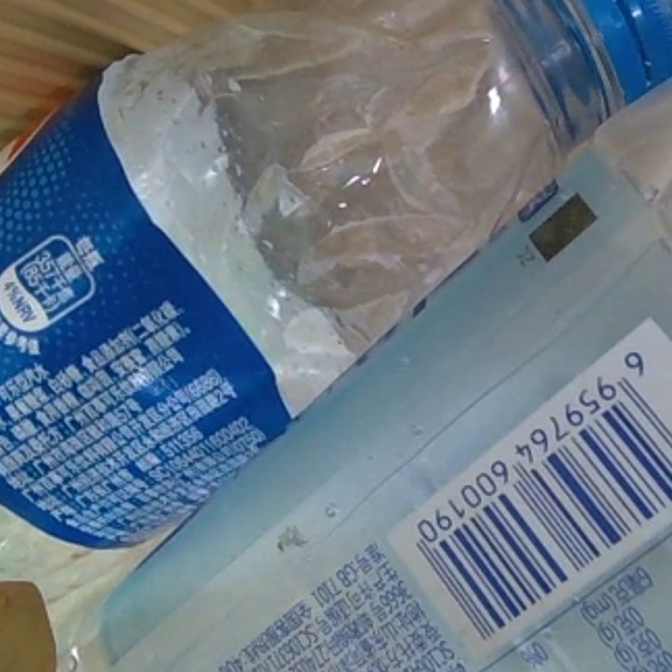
Give the distance from the end effector fingertips to the pale-blue barcoded label at x=623, y=523.
Answer: 3.1cm
